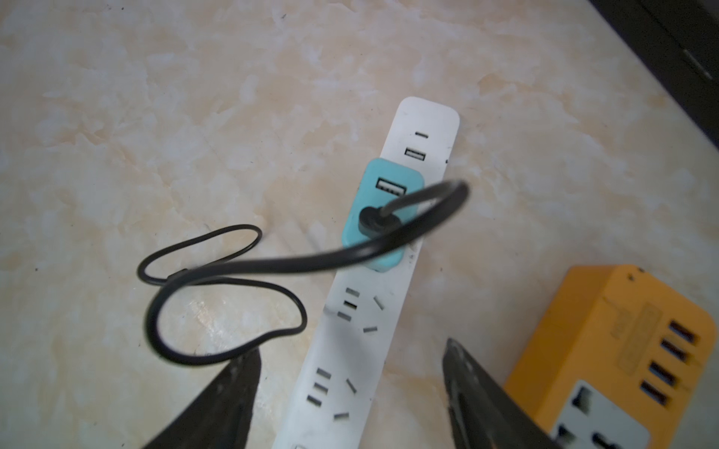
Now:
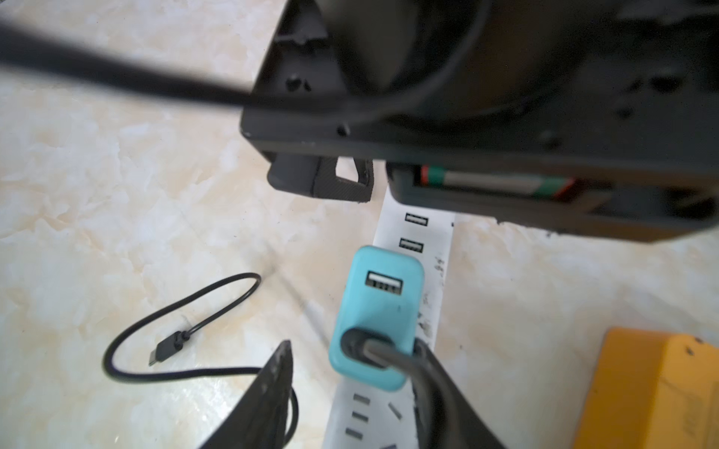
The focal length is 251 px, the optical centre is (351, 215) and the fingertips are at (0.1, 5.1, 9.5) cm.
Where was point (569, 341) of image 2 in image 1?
[535, 272]
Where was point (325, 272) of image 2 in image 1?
[330, 200]
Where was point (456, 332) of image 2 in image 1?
[438, 257]
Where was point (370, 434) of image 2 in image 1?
[357, 317]
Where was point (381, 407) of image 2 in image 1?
[368, 299]
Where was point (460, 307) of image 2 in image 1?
[445, 238]
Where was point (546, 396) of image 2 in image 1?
[508, 313]
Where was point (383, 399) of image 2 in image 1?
[370, 293]
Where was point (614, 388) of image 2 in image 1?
[564, 307]
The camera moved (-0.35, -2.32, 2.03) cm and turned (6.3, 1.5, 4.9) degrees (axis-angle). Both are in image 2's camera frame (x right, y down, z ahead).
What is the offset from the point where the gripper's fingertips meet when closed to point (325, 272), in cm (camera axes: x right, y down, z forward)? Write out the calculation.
Same point in image 1: (330, 200)
Lens distortion: small, but non-square pixels can throw off triangulation
Depth ≈ 15.8 cm
Right of the camera ≈ -1.6 cm
Down from the camera ≈ 3.4 cm
Offset = (right, down, depth) - fingertips = (-1.6, 3.4, 15.8) - (0.1, 5.1, 9.5) = (-1.7, -1.7, 6.3) cm
Would the fingertips close on that exact spot? no
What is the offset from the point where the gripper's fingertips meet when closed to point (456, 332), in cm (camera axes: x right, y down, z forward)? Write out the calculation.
Same point in image 1: (438, 257)
Lens distortion: small, but non-square pixels can throw off triangulation
Depth ≈ 14.3 cm
Right of the camera ≈ 6.0 cm
Down from the camera ≈ 6.2 cm
Offset = (right, down, depth) - fingertips = (6.0, 6.2, 14.3) - (0.1, 5.1, 9.5) = (5.9, 1.1, 4.8) cm
Would the fingertips close on that exact spot? no
